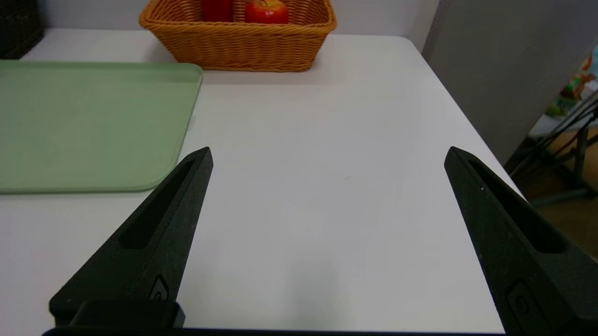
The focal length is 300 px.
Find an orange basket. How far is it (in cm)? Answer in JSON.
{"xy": [238, 44], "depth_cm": 45.6}
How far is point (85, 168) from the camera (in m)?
0.337
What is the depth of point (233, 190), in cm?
32.9
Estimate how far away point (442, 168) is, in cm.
36.9
